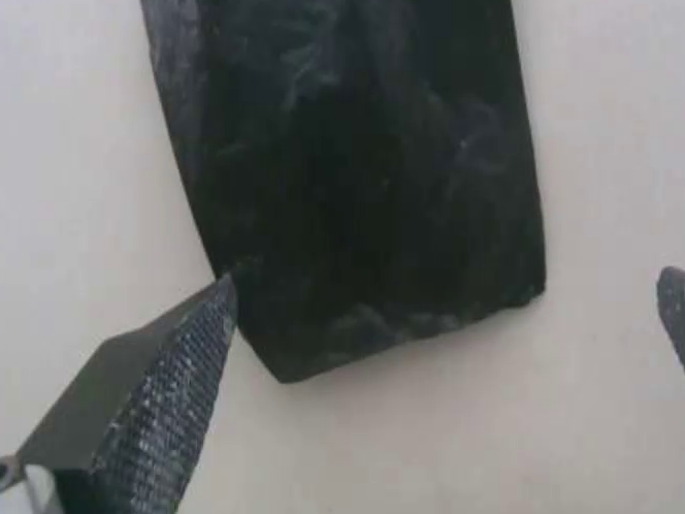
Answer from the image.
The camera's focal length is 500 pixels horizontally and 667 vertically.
<question>I want to know how far the surface at 587,311 is from the camera. (in mm)</question>
<answer>The camera is 448 millimeters from the surface at 587,311.</answer>
<question>Give the depth of the surface at 555,499 relative to the camera. (in mm)</question>
<answer>Somewhere near 522 millimeters.</answer>
<question>Depth reading at the surface at 478,306 in mm?</question>
<answer>Maybe 455 millimeters.</answer>
<question>What distance separates the surface at 234,53 from the camera in mm?</question>
<answer>It's about 399 millimeters away.</answer>
